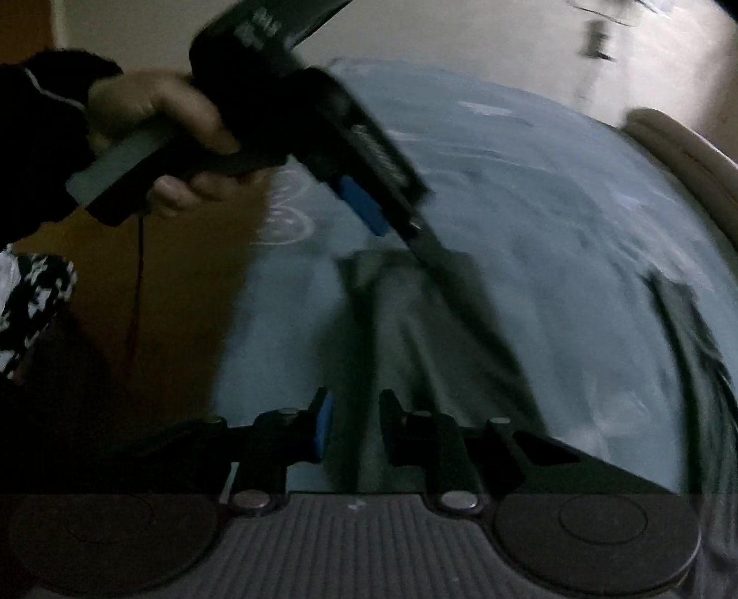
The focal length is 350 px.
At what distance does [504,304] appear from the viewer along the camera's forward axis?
0.877ft

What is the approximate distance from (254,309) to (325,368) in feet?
0.229

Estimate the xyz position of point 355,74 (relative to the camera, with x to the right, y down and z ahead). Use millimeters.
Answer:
(-24, -484, 645)

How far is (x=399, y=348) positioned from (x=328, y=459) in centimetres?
8.7

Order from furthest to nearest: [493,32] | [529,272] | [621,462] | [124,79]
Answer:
1. [493,32]
2. [529,272]
3. [621,462]
4. [124,79]

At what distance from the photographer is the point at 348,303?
25.3 cm

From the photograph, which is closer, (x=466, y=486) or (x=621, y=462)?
(x=466, y=486)

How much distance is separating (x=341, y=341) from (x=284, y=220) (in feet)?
0.458

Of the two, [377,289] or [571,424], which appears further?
[377,289]

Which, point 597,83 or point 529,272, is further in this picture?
point 597,83

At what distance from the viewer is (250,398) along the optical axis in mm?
202

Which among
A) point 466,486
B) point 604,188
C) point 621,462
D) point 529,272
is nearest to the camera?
point 466,486

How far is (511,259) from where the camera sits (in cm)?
30.2

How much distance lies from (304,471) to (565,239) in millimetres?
335

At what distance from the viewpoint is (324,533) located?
47 millimetres

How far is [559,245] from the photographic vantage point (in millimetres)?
327

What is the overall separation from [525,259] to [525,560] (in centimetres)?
30.4

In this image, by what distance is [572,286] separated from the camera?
0.290m

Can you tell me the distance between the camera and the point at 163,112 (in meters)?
0.128

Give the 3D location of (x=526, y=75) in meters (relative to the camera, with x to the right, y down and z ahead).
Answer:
(0.761, -1.075, 1.310)

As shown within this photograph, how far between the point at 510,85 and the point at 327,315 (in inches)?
66.11

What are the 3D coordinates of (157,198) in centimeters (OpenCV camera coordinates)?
(-10.4, -5.1, 14.6)

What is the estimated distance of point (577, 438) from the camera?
198 mm
